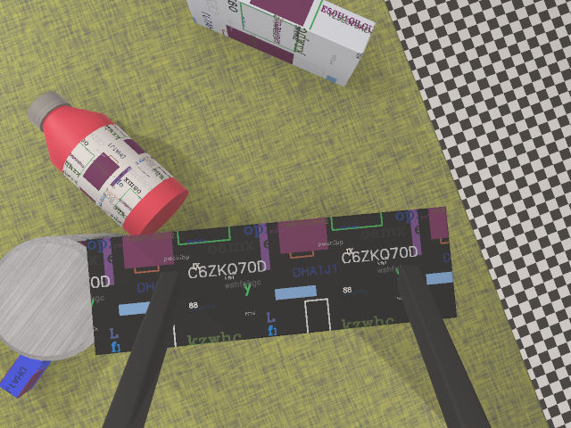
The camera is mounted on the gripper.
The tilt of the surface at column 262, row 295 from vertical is 90 deg.
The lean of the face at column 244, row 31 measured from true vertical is 0 deg.
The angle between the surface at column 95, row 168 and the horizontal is 7 deg.
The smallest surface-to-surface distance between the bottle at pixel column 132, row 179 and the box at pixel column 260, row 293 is 1.3 centimeters.
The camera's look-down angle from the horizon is 87 deg.
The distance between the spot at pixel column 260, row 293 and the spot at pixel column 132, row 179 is 17.8 centimeters.
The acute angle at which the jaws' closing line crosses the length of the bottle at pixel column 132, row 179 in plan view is 44 deg.
